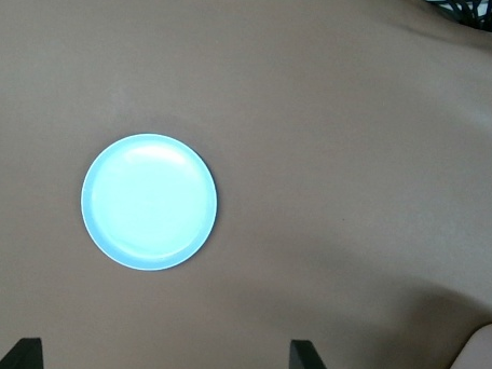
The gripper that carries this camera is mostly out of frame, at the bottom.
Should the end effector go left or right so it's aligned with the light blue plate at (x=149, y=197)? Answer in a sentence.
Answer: In the photo, the light blue plate at (x=149, y=197) is found to the left of the gripper.
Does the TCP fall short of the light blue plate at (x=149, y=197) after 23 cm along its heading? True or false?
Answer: True.
